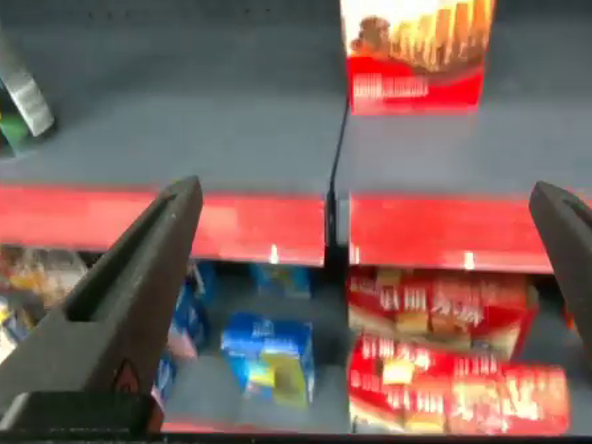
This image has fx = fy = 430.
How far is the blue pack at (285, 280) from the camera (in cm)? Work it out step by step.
Physical size ≈ 8.9 cm
Endpoints: (254, 279), (311, 282)
Size in the image = √((311 - 254)² + (282 - 279)²) = 57 px
Distance from the camera = focal length · physical size / size in the image = 430 · 8.9 / 57 = 67.1 cm
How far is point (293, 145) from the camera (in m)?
0.311
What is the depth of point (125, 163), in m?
0.307
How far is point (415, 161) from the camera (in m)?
0.290
